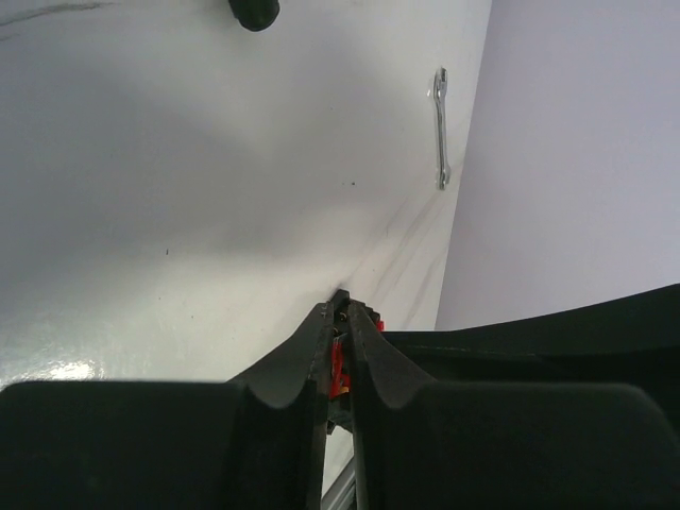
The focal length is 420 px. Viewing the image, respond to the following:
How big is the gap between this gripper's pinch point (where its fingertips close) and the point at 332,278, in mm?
147

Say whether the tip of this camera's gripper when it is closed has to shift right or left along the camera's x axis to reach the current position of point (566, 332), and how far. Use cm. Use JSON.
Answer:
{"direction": "right", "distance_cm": 8.6}

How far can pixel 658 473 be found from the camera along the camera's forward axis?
0.03m

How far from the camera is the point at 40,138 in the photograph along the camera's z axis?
10.9cm

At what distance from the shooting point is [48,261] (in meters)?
0.12

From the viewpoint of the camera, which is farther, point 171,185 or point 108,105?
point 171,185

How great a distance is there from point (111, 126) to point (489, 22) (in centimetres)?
70.2

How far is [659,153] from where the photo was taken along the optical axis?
58.0cm

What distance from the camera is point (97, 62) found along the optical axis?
0.12 meters

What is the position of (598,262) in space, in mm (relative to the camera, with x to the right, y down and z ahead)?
(395, 9, 630)

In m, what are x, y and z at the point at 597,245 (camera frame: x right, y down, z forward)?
(0.391, -0.017, 0.628)

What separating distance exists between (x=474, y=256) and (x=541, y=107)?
0.25 metres

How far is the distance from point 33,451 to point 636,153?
735 mm

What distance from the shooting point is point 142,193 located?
0.464 ft

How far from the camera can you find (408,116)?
0.38 metres

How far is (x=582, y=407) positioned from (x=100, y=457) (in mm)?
37

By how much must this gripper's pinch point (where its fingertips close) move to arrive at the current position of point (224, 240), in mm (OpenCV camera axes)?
(-45, -25, 34)

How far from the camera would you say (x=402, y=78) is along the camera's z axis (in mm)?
347

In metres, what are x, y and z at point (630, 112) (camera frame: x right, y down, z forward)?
(0.415, -0.207, 0.588)

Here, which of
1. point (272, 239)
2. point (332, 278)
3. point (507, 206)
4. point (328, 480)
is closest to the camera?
point (272, 239)

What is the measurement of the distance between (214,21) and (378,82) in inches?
6.81

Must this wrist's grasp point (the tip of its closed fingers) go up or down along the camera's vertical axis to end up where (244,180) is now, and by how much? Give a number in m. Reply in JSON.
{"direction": "up", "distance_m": 0.053}

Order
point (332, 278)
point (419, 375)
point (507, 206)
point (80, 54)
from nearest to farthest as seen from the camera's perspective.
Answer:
point (419, 375), point (80, 54), point (332, 278), point (507, 206)

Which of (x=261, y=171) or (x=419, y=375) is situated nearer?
(x=419, y=375)

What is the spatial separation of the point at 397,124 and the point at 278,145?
0.598 feet

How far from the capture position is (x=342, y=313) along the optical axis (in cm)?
29.2

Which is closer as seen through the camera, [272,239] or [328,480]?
[272,239]
